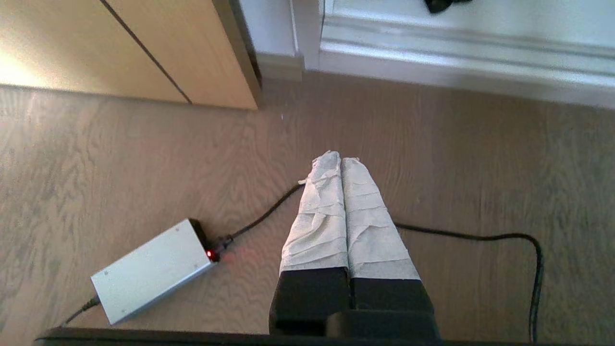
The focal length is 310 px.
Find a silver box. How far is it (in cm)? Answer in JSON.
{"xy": [169, 260], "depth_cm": 56.4}
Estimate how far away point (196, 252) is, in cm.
56.5
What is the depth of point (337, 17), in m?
0.673
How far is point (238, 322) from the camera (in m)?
0.584
